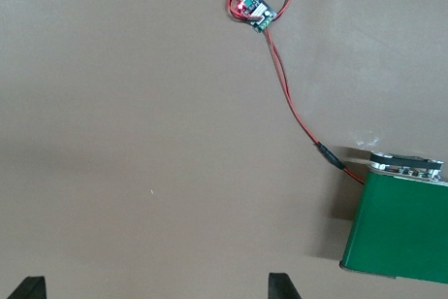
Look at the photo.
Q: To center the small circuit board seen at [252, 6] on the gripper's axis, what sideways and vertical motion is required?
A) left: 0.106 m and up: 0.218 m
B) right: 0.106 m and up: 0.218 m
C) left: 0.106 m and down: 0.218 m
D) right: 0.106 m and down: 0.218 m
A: B
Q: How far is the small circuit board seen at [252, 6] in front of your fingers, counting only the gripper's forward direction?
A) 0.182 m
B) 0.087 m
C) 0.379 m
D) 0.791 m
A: C
